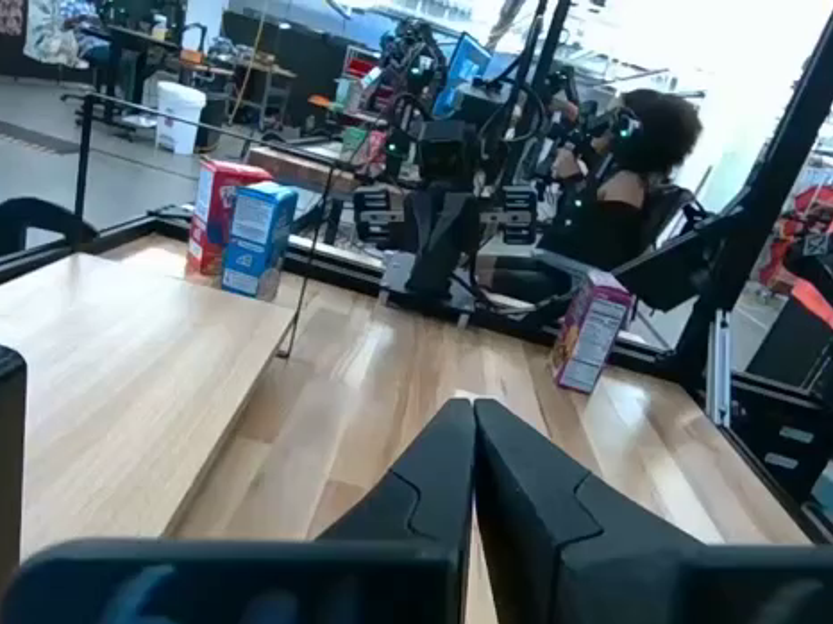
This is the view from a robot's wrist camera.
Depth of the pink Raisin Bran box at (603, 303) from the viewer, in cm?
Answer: 61.5 centimeters
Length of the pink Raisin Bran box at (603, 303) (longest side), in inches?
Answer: 5.2 inches
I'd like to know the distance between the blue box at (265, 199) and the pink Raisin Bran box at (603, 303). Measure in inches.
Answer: 14.4 inches
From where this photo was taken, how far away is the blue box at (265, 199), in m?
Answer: 0.581 meters
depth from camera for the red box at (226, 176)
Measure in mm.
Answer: 628 millimeters
